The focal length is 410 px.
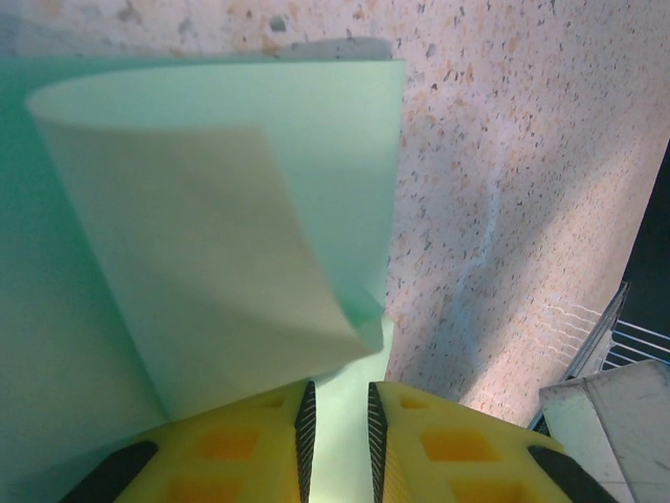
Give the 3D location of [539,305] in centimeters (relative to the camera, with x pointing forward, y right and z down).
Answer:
(23.3, 11.8, 3.1)

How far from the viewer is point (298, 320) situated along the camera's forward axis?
0.272 ft

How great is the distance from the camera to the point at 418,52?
87 mm

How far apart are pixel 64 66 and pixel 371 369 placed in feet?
0.305

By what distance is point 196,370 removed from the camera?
6.9cm

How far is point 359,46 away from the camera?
7.5 centimetres

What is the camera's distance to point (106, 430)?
0.061 m

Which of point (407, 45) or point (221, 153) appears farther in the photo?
point (407, 45)

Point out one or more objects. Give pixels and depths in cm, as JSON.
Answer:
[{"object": "paper", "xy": [210, 263], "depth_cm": 6.5}]

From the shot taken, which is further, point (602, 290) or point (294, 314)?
point (602, 290)

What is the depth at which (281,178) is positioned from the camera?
7.0 centimetres

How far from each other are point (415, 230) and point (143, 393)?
2.90 inches

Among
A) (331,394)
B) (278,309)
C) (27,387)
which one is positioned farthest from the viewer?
(331,394)

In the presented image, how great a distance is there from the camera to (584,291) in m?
0.329

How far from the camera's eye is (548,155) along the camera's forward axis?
0.545 feet

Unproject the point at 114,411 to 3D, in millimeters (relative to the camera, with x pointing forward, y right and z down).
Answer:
(61, -34, 24)

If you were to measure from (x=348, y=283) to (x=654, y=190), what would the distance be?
0.577m
